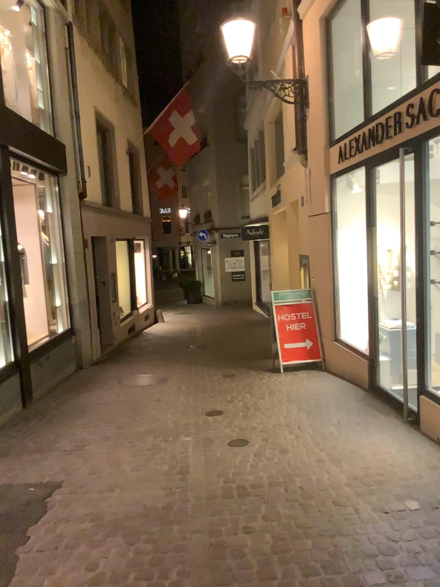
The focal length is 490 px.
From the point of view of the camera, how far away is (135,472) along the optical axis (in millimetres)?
3711

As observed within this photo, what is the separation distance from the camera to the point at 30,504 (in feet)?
10.6

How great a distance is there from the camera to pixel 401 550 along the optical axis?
2.56 meters

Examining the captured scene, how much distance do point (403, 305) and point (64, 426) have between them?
3456 millimetres

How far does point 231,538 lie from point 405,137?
3449mm

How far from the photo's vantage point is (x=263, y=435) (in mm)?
4367

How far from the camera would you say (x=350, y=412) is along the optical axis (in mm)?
4703

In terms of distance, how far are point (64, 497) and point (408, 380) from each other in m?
2.94

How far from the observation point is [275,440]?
423 centimetres

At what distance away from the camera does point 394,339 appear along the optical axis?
4.47 meters

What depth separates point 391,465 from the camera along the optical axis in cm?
356

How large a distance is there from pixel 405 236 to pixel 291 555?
8.96 feet

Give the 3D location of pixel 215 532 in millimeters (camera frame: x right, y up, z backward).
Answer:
(-21, -1430, -2846)

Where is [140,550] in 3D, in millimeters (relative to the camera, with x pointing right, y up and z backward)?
(-439, -1459, -2701)

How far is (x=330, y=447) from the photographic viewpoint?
3979 millimetres

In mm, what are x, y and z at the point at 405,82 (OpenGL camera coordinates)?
(1627, 1782, -4246)

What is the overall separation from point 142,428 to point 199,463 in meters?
1.08
